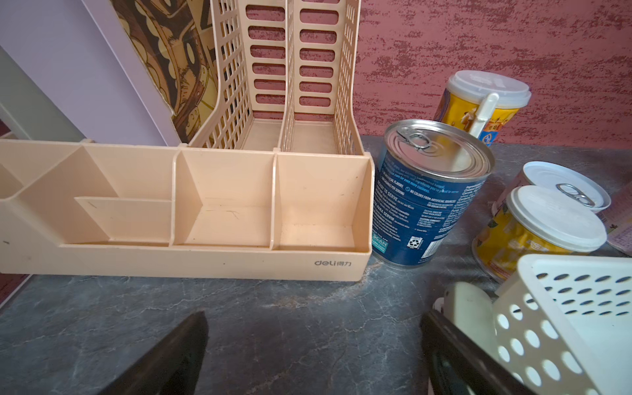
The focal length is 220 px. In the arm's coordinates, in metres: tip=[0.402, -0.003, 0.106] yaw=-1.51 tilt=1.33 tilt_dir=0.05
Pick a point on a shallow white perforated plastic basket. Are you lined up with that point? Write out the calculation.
Shallow white perforated plastic basket: pixel (556, 309)
Spot straight below the gripper: (305, 380)
Gap right in the picture ~ 0.137 m
Gap up in the picture ~ 0.016 m
Picture right, in the arm's axes = (cos(yaw), sin(yaw)) = (cos(-1.51), sin(-1.51)) = (0.061, -0.998)
Picture up, in the arm's axes = (-sin(yaw), cos(yaw)) = (0.998, 0.061)
Move = gap right * picture right + gap up * picture up = 0.137 * (0.061, -0.998) + 0.016 * (0.998, 0.061) = (0.024, -0.136) m
New position = tip + move = (0.402, -0.003) + (0.024, -0.136) = (0.426, -0.139) m
Length of the move = sqrt(0.024**2 + (-0.136)**2) = 0.138 m
Lined up (within 0.02 m)? 0.138 >= 0.02, so no
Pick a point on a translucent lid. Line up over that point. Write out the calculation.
Translucent lid: pixel (470, 84)
Spot straight below the gripper: (305, 380)
Gap right in the picture ~ 0.133 m
Gap up in the picture ~ 0.166 m
Picture right, in the arm's axes = (cos(yaw), sin(yaw)) = (cos(-1.51), sin(-1.51)) = (0.061, -0.998)
Picture up, in the arm's axes = (-sin(yaw), cos(yaw)) = (0.998, 0.061)
Move = gap right * picture right + gap up * picture up = 0.133 * (0.061, -0.998) + 0.166 * (0.998, 0.061) = (0.174, -0.123) m
New position = tip + move = (0.402, -0.003) + (0.174, -0.123) = (0.576, -0.126) m
Length of the move = sqrt(0.174**2 + (-0.123)**2) = 0.213 m
Lined up before the move (within 0.02 m)? 0.213 >= 0.02, so no
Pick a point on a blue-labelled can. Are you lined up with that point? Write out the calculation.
Blue-labelled can: pixel (435, 163)
Spot straight below the gripper: (305, 380)
Gap right in the picture ~ 0.093 m
Gap up in the picture ~ 0.105 m
Picture right, in the arm's axes = (cos(yaw), sin(yaw)) = (cos(-1.51), sin(-1.51)) = (0.061, -0.998)
Picture up, in the arm's axes = (-sin(yaw), cos(yaw)) = (0.998, 0.061)
Move = gap right * picture right + gap up * picture up = 0.093 * (0.061, -0.998) + 0.105 * (0.998, 0.061) = (0.110, -0.086) m
New position = tip + move = (0.402, -0.003) + (0.110, -0.086) = (0.512, -0.089) m
Length of the move = sqrt(0.110**2 + (-0.086)**2) = 0.140 m
Lined up (within 0.02 m)? 0.140 >= 0.02, so no
